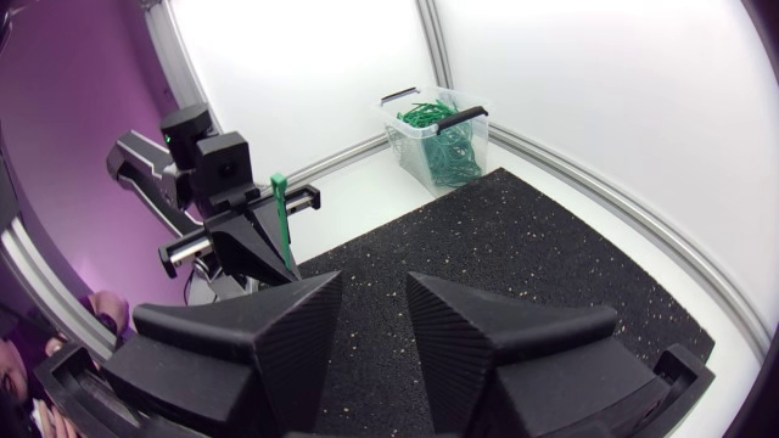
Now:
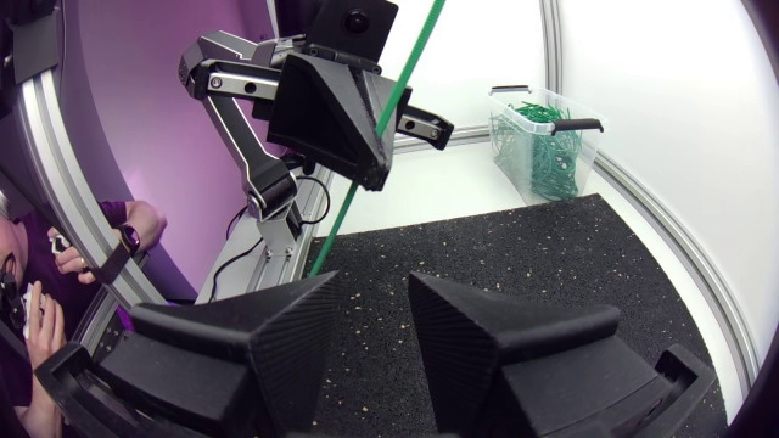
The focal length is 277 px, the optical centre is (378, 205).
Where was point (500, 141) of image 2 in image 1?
[399, 146]
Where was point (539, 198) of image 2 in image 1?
[446, 188]
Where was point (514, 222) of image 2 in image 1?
[425, 217]
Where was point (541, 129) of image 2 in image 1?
[426, 133]
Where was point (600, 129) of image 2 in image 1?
[485, 113]
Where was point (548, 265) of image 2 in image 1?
[463, 247]
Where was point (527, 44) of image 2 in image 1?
[409, 46]
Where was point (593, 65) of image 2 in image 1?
[474, 49]
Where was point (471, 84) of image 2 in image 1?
[363, 99]
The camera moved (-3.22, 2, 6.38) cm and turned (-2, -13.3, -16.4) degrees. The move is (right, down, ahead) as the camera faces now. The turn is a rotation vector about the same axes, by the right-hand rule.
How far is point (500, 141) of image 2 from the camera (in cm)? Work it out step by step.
Match in image 1: (399, 146)
Lens distortion: too large to triangulate
Depth by eye ≈ 56.3 cm
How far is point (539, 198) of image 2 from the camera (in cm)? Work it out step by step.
Match in image 1: (446, 188)
Lens distortion: too large to triangulate
Depth by eye ≈ 46.4 cm
